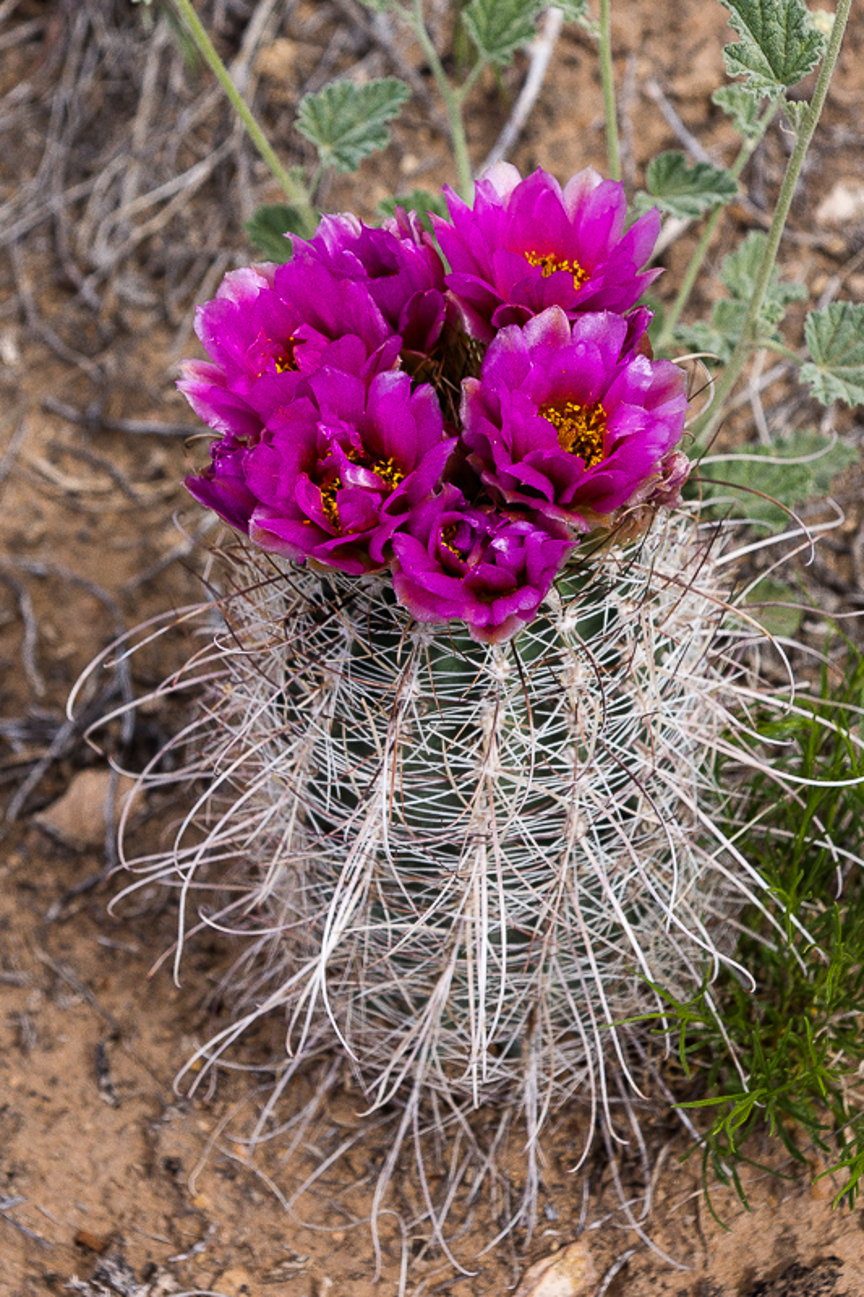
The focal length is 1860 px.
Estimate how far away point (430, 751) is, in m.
0.379
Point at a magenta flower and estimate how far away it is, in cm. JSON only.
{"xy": [543, 248], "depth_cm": 37.2}
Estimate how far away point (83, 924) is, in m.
0.514
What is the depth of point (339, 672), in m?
0.379
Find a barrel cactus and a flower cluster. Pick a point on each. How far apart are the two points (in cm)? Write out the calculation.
Barrel cactus: at (457, 652), depth ≈ 36.6 cm
Flower cluster: at (446, 398), depth ≈ 38.1 cm
Offset across the image ≈ 5.2 cm
Depth offset = 38.1 - 36.6 = 1.5 cm
Distance = √(offset across the image² + depth offset²) = √(5.2² + 1.5²) = 5.4 cm
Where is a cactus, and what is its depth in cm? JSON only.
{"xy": [464, 819], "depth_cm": 39.0}
